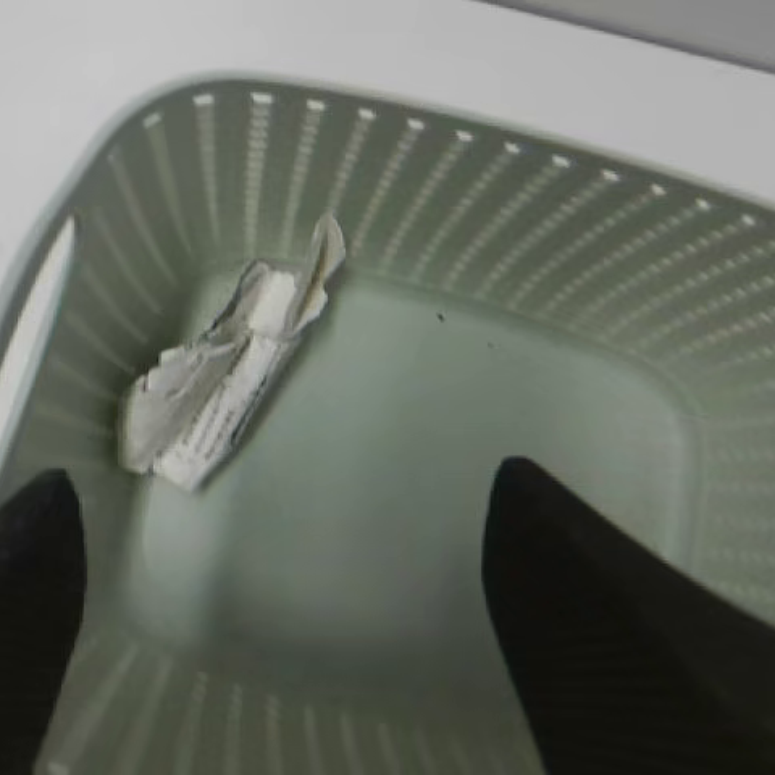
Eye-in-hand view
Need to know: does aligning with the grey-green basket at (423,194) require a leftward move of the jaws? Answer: no
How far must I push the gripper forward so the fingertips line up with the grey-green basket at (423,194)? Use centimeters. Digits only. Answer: 8.7
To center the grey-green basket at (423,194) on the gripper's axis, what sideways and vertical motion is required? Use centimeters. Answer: right: 3.4 / up: 3.1
